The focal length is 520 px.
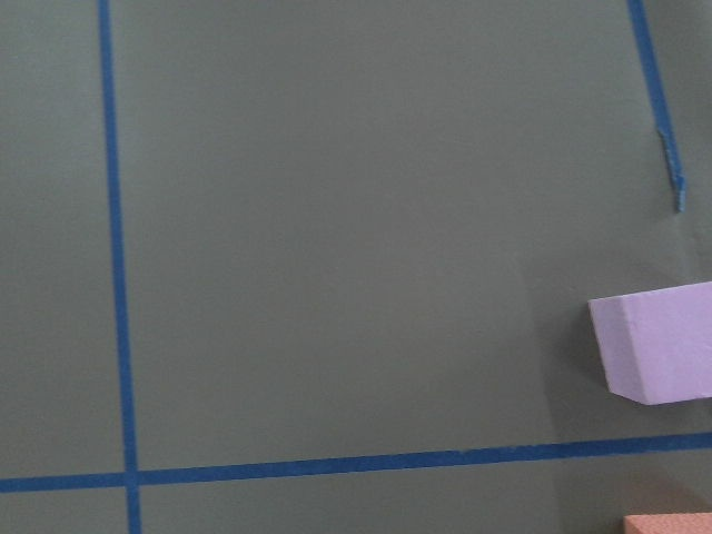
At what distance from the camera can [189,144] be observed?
1.293 ft

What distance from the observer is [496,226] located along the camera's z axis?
357mm

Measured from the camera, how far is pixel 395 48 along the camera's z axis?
38.2 cm

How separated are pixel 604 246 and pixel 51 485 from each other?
42.8 cm

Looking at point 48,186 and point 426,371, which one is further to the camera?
point 48,186

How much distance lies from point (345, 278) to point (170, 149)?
169 millimetres

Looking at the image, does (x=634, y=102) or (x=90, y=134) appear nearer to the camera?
(x=634, y=102)

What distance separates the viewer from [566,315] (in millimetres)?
344

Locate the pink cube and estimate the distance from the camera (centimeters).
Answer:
[658, 339], 27.9 centimeters

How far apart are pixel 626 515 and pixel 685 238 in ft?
0.599

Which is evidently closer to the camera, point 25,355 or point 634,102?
point 634,102

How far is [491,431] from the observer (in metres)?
0.342

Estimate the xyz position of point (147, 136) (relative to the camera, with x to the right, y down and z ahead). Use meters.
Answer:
(-0.161, -0.103, 0.400)

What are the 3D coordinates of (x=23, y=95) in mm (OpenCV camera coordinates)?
(-270, -142, 418)

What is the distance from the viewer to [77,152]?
0.406 m

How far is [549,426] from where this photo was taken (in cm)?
33.8

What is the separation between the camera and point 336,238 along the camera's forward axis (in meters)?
0.371

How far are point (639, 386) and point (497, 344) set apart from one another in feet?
0.294
